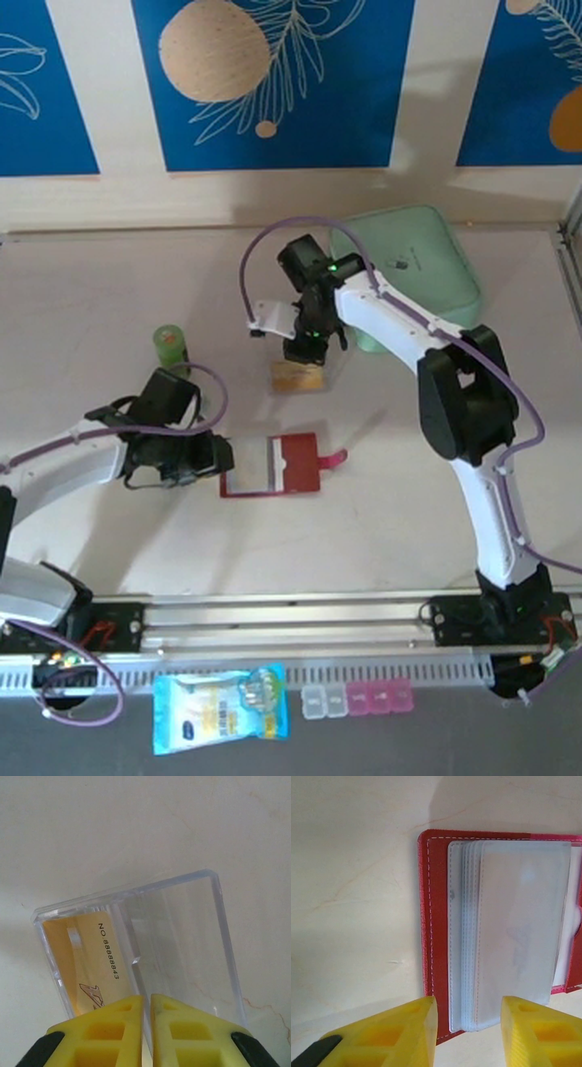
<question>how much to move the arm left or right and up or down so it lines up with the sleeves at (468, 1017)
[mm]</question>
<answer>0 millimeters left and 25 millimeters down, then it's aligned.</answer>
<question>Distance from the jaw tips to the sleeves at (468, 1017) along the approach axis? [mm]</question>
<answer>18 millimeters along the approach axis.</answer>
